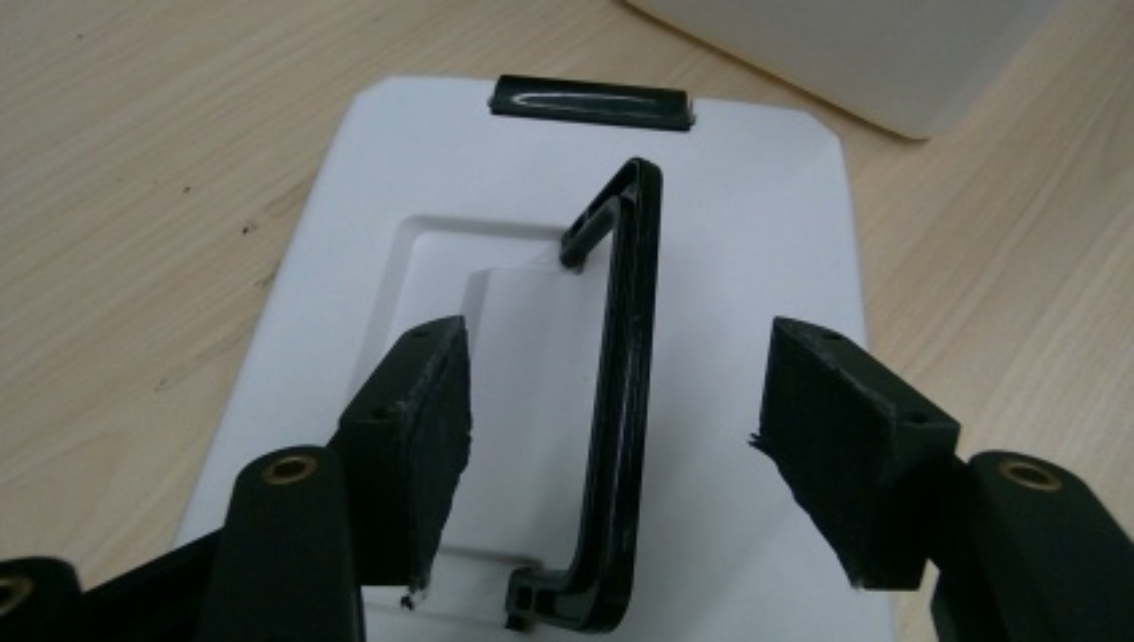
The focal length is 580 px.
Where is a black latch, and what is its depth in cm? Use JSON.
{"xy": [597, 100], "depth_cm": 19.9}
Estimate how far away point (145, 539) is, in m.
0.17
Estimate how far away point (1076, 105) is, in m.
0.24
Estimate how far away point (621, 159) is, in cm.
19.2
